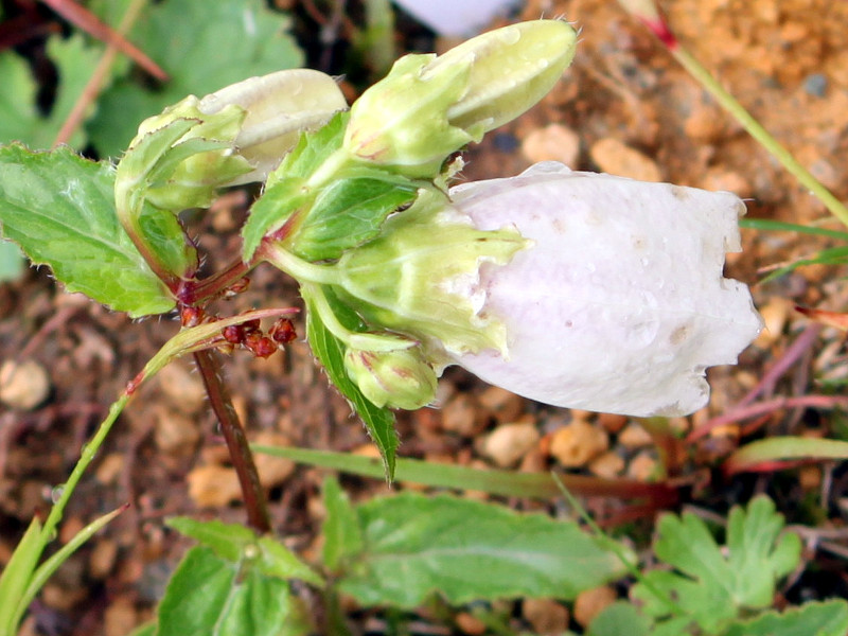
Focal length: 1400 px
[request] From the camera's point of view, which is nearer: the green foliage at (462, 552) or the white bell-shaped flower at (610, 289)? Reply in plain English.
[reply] In the comparison between the green foliage at (462, 552) and the white bell-shaped flower at (610, 289), the closer to the camera is the white bell-shaped flower.
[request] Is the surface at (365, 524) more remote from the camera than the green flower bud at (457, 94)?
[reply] yep
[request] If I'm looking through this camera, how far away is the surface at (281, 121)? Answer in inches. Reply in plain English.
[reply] Looking through the camera, the surface at (281, 121) is about 8.0 in away.
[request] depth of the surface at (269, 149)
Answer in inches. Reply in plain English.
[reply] In this image, the depth of the surface at (269, 149) is roughly 8.2 in.
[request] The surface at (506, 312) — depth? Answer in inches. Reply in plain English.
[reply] The z-distance from the camera to the surface at (506, 312) is 7.3 in.
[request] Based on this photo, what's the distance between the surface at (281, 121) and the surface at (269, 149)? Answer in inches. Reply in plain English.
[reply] The Euclidean distance from the surface at (281, 121) to the surface at (269, 149) measures 0.2 in.
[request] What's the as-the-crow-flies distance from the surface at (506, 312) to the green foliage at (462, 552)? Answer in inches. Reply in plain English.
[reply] The distance separating the surface at (506, 312) and the green foliage at (462, 552) is roughly 4.1 in.
